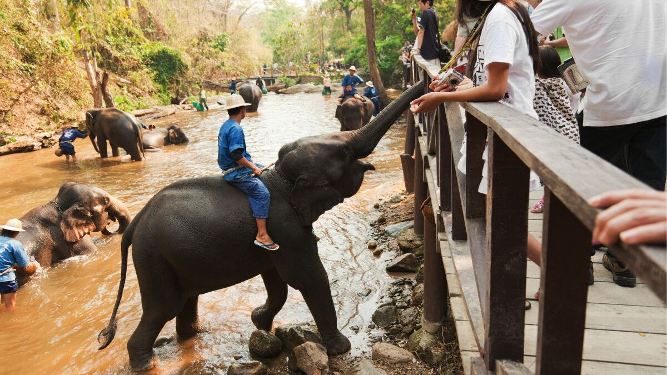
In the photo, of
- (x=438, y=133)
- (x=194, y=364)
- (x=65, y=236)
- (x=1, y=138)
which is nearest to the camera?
(x=438, y=133)

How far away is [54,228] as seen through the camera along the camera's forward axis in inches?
285

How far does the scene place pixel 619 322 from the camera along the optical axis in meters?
2.39

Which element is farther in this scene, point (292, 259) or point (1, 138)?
point (1, 138)

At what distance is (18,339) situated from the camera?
5336 mm

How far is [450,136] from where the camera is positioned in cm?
318

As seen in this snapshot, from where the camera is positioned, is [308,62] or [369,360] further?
[308,62]

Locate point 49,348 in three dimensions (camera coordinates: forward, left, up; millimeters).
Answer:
(5117, 2813, -1598)

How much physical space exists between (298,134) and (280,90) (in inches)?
733

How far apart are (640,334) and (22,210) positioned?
417 inches

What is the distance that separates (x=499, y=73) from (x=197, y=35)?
33.2m

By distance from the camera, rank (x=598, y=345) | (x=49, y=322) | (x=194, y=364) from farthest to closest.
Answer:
(x=49, y=322) → (x=194, y=364) → (x=598, y=345)

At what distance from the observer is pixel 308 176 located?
423 centimetres

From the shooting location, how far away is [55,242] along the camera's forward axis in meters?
7.19

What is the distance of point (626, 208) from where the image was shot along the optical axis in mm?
894

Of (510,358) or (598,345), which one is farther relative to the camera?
(598,345)

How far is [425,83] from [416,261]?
2.44 m

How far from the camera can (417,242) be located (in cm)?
695

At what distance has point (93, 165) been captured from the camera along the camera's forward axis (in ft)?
45.4

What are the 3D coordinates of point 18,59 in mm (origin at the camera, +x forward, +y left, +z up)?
(16594, 10122, 4109)

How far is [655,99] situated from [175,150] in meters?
14.3

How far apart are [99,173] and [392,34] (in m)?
19.6

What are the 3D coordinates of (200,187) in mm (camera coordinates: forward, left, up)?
(4445, 1146, 0)
